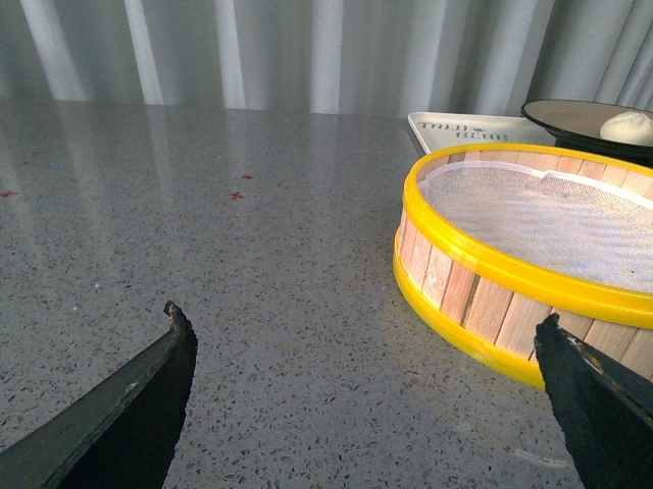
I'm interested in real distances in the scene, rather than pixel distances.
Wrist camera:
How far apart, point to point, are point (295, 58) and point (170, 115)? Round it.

Approximately 0.22 meters.

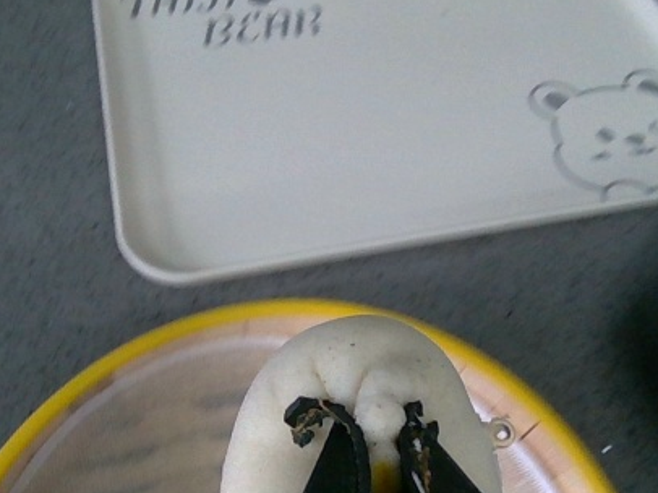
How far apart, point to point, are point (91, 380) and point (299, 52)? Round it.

Approximately 0.29 meters.

